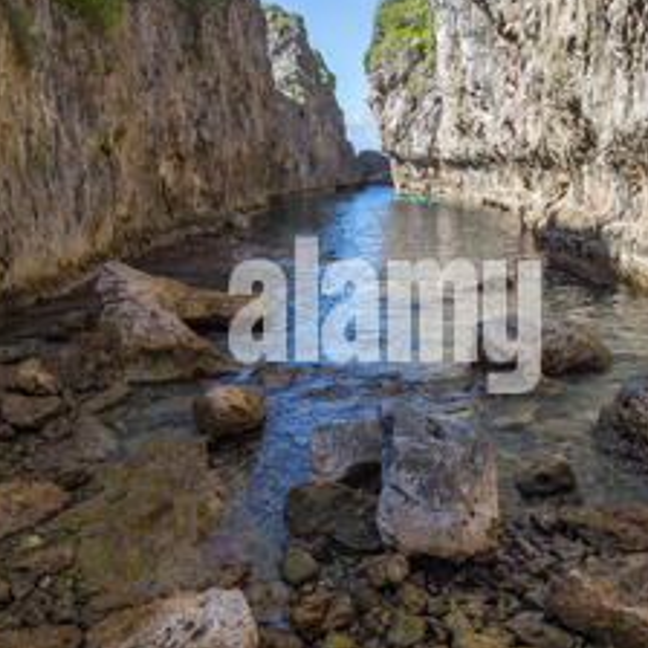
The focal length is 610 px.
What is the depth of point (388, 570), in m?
4.34
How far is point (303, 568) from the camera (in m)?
4.50
